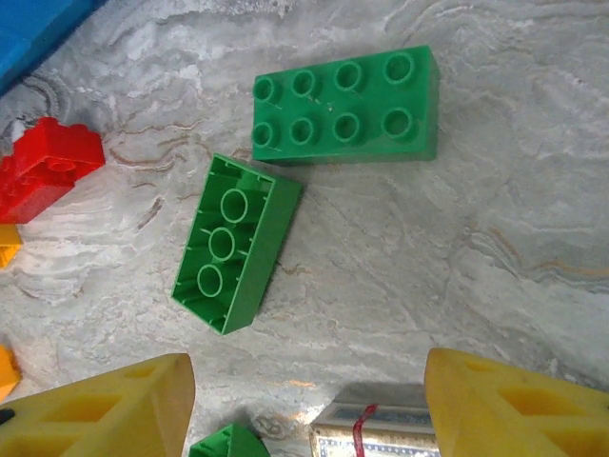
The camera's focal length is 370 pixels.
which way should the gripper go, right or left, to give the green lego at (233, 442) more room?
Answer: right
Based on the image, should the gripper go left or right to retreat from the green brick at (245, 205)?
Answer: right
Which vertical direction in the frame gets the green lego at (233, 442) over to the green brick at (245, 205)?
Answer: up
